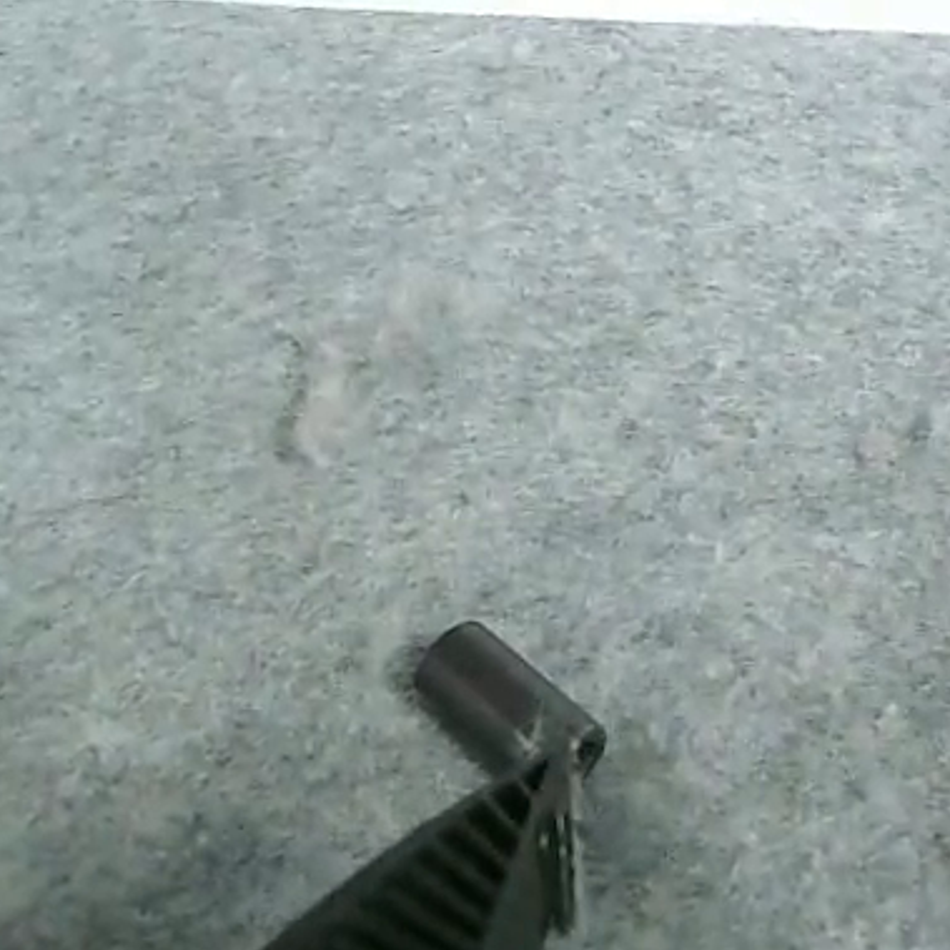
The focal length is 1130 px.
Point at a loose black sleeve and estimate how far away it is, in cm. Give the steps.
Location: (500, 698)
Edge pixels: (468, 751), (538, 672)
Size in pixels = √((538 − 468)² + (751 − 672)²) = 106 px
Actual size ≈ 1.9 cm
Depth = focal length × actual size / size in pixels = 1130 × 1.9 / 106 = 20.3 cm
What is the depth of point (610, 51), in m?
0.379
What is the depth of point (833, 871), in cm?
19.6
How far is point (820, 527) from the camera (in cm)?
24.6
